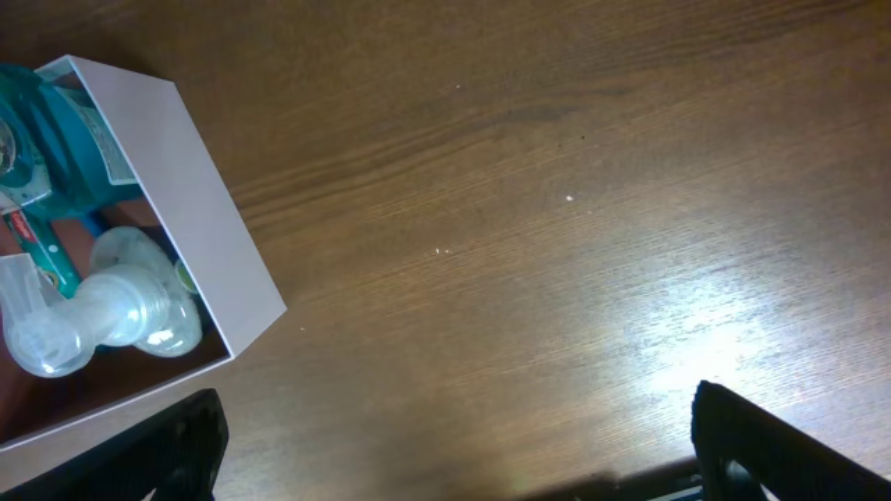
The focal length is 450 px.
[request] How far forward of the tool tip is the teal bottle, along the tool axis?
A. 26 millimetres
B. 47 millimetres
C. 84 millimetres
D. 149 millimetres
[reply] D.
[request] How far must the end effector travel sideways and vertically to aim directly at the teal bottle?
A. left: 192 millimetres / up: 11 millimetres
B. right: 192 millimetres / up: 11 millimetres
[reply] A.
